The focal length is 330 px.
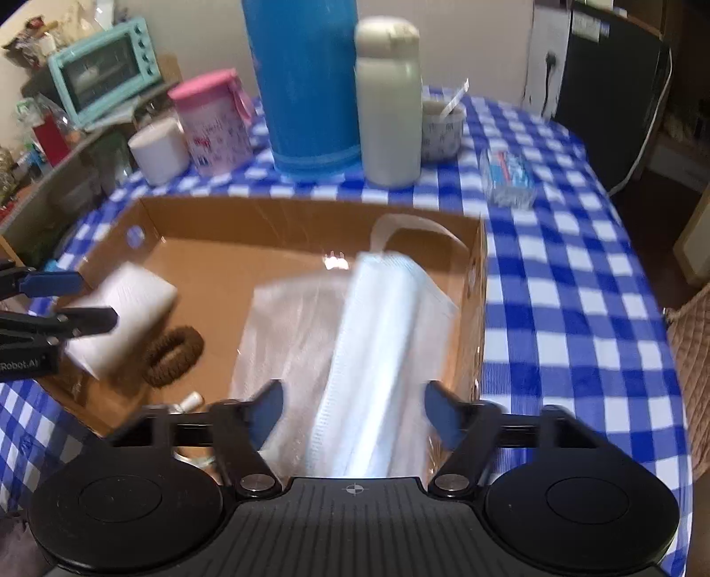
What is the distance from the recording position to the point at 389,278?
8.90 inches

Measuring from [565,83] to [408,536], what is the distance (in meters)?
0.85

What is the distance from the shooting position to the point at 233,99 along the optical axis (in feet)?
1.16

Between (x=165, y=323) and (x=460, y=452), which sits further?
(x=165, y=323)

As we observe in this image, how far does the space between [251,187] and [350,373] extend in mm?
290

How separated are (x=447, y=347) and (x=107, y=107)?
1218 mm

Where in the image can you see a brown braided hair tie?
(173, 350)

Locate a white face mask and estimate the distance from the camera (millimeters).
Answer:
[386, 337], 201 millimeters

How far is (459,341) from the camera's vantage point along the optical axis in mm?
225

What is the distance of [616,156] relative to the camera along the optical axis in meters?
0.58

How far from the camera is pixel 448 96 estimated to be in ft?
1.81

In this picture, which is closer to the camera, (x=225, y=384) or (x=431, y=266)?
(x=225, y=384)

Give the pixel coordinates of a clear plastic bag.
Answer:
[289,328]

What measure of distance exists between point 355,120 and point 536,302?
0.28m

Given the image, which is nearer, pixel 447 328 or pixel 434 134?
pixel 447 328

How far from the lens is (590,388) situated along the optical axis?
201 mm

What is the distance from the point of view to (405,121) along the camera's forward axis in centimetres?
29.5

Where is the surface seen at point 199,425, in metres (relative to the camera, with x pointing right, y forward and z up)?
(-0.044, 0.082, -0.034)

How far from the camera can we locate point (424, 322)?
0.22 meters

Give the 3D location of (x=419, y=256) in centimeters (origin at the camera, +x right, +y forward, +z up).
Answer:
(5.3, 26.5, 4.1)
